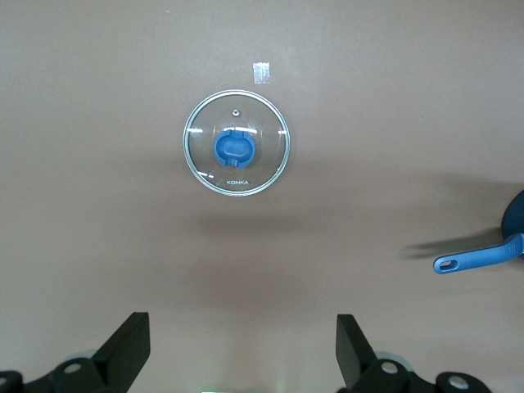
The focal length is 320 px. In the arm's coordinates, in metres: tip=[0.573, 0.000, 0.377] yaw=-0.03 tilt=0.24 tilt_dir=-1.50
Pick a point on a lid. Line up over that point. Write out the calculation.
Lid: pixel (236, 155)
Where the gripper would land: (252, 163)
Error right in the image: about -0.025 m
Error up in the image: about 0.020 m
Image right, in the arm's axes = (cos(yaw), sin(yaw)) = (cos(-0.03), sin(-0.03)) = (1.000, -0.030)
Image up, in the arm's axes = (-sin(yaw), cos(yaw)) = (0.030, 1.000)
Move = error right * image right + error up * image up = -0.025 * (1.000, -0.030) + 0.020 * (0.030, 1.000) = (-0.024, 0.021) m
New position = tip + move = (0.573, 0.000) + (-0.024, 0.021) = (0.549, 0.021) m
Distance to move = sqrt((-0.024)^2 + 0.021^2) = 0.032 m
Lined up to begin with (within 0.02 m)? 0.032 >= 0.02, so no
